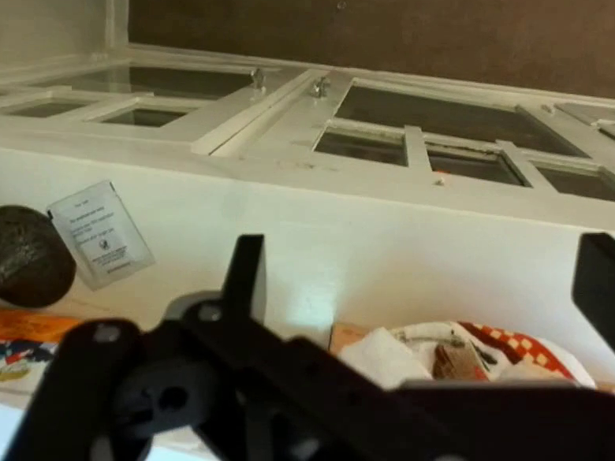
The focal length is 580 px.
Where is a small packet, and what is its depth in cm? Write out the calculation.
Position in the image: (92, 221)
Edge pixels: (78, 193), (123, 278)
Size in the image = √((123 − 78)² + (278 − 193)²) = 96 px
True size ≈ 7.9 cm
Distance = focal length × true size ÷ size in the image = 580 × 7.9 ÷ 96 = 47.7 cm
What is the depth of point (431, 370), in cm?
38.2
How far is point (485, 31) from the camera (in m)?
1.40
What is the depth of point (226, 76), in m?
1.18
